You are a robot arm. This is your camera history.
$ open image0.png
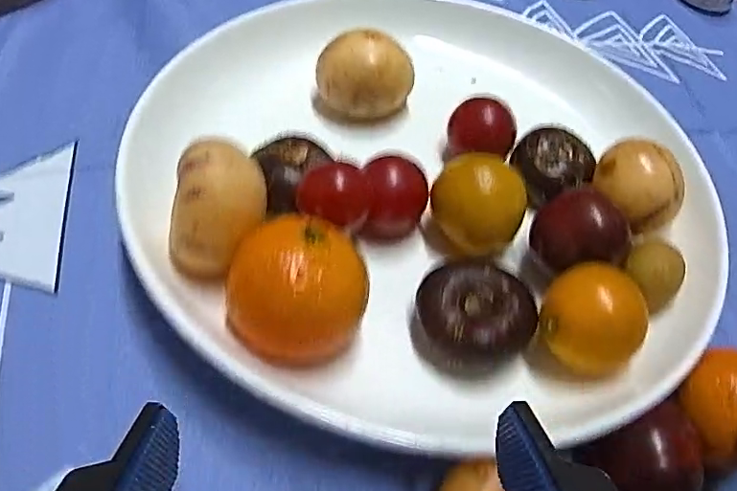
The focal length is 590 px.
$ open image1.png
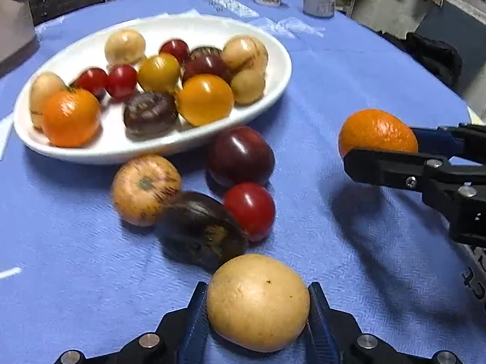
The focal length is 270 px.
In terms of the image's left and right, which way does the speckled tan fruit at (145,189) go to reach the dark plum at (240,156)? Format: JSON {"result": "right"}
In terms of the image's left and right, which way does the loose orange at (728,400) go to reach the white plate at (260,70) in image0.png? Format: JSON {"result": "left"}
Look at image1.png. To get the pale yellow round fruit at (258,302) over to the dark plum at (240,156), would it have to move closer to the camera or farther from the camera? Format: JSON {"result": "farther"}
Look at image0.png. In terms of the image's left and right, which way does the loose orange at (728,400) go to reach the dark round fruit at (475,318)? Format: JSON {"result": "left"}
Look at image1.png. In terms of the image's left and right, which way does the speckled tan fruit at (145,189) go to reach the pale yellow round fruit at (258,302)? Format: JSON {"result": "right"}
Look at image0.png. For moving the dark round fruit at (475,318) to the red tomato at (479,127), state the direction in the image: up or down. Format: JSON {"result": "up"}
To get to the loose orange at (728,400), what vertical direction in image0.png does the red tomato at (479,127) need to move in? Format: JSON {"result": "down"}
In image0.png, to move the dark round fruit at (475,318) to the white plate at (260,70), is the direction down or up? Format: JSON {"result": "up"}
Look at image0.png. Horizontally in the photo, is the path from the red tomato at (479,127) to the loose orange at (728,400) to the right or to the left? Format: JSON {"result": "right"}
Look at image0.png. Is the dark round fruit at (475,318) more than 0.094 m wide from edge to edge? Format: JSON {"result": false}
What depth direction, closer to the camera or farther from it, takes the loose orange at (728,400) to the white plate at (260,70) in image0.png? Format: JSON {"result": "farther"}
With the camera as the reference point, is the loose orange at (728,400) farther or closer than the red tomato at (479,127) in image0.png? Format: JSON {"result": "closer"}
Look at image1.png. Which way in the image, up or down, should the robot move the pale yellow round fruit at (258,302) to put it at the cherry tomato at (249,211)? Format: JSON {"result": "up"}
